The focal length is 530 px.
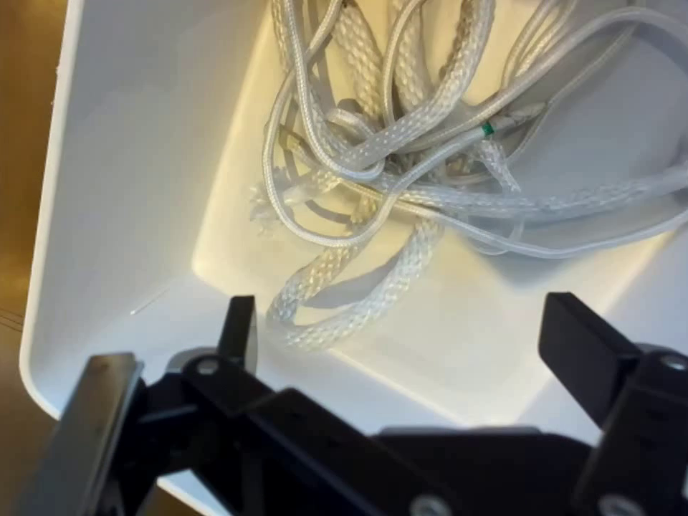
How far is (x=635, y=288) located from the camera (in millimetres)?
315

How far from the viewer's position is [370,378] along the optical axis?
1.260 feet

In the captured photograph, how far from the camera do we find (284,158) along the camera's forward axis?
0.353 meters

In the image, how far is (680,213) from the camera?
0.298 m

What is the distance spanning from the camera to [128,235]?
0.314 meters

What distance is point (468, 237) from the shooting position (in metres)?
0.335

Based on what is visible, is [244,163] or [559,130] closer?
[559,130]

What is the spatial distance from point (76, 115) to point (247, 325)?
0.512ft

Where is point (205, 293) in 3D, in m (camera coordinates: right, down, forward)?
(-0.106, 0.027, 0.396)

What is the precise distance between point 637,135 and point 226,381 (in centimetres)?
28.4

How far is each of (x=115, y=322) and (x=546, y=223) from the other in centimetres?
27.8

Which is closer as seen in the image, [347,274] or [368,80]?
[368,80]

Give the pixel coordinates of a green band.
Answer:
[486,129]

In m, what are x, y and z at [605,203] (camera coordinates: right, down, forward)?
(0.147, -0.031, 0.307)

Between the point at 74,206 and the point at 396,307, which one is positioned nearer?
the point at 74,206

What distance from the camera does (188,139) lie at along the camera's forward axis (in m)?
0.326

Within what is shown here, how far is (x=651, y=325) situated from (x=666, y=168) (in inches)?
3.43

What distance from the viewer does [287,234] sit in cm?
38.0
